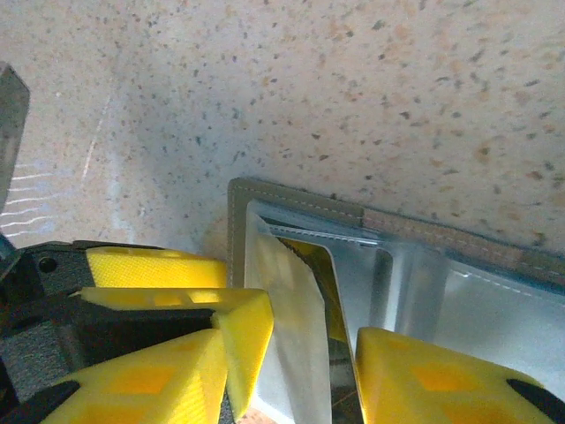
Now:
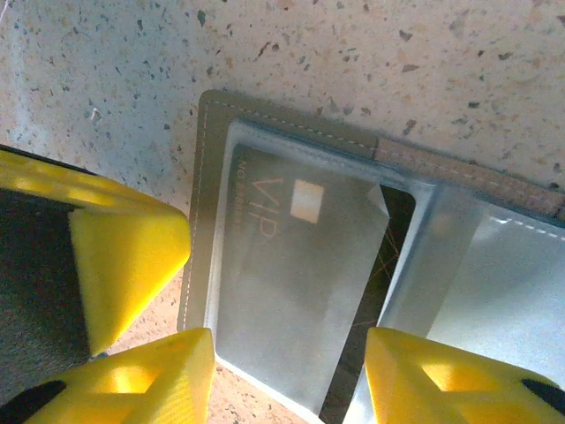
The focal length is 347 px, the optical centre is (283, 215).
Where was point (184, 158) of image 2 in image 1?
[222, 231]
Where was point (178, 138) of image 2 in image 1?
[217, 216]
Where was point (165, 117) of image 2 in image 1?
[208, 202]
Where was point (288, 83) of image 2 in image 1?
[283, 169]
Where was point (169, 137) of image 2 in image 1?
[212, 216]
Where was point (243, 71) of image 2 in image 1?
[253, 164]
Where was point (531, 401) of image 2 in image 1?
on the gripper
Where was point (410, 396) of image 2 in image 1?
on the gripper
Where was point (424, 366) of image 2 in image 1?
on the gripper
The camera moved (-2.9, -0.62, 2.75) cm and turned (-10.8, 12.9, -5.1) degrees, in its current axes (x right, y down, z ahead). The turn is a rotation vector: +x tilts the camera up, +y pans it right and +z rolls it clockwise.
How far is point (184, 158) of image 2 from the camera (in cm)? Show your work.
Same point in image 1: (222, 231)
Lens distortion: small
Corrected for the turn = (222, 231) rotated by (10.8, -12.9, 5.1) degrees = (137, 154)
Shift in x = 137 - 184 = -47 px
Pixels from centre = 137 - 283 = -146 px
Depth = (focal length * move right - pixels from centre * move ahead) / shift = (347 * (-2.9) - (-146) * 2.75) / (-47) = (-1006.3 - (-401.5)) / (-47) = -604.8 / (-47) = 12.9 cm
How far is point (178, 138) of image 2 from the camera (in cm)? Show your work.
Same point in image 1: (217, 216)
Lens distortion: small
Corrected for the turn = (217, 216) rotated by (10.8, -12.9, 5.1) degrees = (132, 137)
Shift in x = 132 - 178 = -46 px
Pixels from centre = 132 - 283 = -151 px
Depth = (focal length * move right - pixels from centre * move ahead) / shift = (347 * (-2.9) - (-151) * 2.75) / (-46) = (-1006.3 - (-415.25)) / (-46) = -591.05 / (-46) = 12.8 cm
